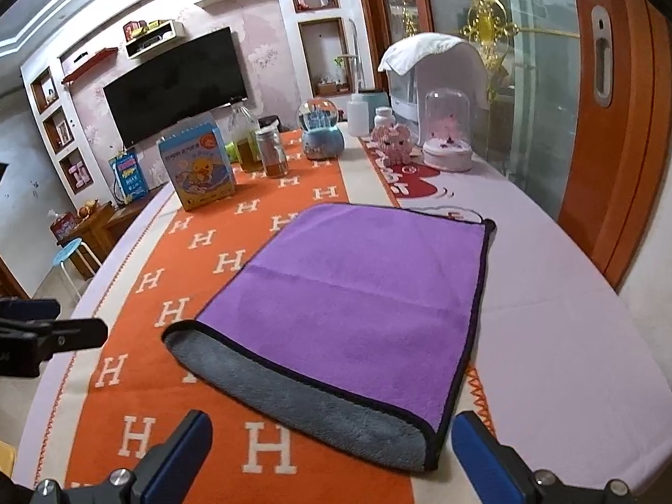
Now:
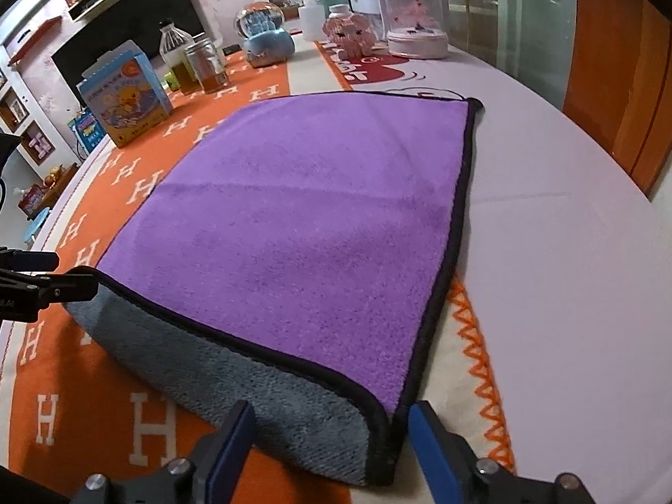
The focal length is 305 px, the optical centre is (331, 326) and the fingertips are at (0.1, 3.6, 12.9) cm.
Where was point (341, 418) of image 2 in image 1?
[409, 435]
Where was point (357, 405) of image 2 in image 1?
[418, 428]
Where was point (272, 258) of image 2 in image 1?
[359, 342]
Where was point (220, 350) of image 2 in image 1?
[330, 396]
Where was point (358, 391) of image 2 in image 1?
[418, 420]
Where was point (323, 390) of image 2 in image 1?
[398, 419]
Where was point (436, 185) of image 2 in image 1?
[461, 299]
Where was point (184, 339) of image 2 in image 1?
[302, 388]
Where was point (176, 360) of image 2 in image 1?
[295, 401]
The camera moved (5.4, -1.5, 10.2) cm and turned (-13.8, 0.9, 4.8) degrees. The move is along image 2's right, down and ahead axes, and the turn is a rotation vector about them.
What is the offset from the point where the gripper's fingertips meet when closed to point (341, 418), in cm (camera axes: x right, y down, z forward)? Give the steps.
Match in image 1: (409, 435)
Lens distortion: too large to triangulate
Depth ~ 11.9 cm
Right of the camera = (x - centre x) * depth / focal length = (341 - 331) * 11.9 / 305 = 0.4 cm
Down from the camera = (y - centre y) * depth / focal length = (418 - 326) * 11.9 / 305 = 3.6 cm
From the fingertips = (right, down, depth) - fingertips = (0.4, 3.6, 11.9) - (0.1, 3.6, 12.9) = (0.3, 0.0, -1.0) cm
Between the fingers? yes
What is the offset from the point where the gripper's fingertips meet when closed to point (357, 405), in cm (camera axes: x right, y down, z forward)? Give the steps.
Match in image 1: (418, 428)
Lens distortion: too large to triangulate
Depth ~ 11.9 cm
Right of the camera = (x - centre x) * depth / focal length = (357 - 331) * 11.9 / 305 = 1.0 cm
Down from the camera = (y - centre y) * depth / focal length = (405 - 326) * 11.9 / 305 = 3.1 cm
From the fingertips = (right, down, depth) - fingertips = (1.0, 3.1, 11.9) - (0.1, 3.6, 12.9) = (0.9, -0.5, -1.0) cm
Between the fingers? yes
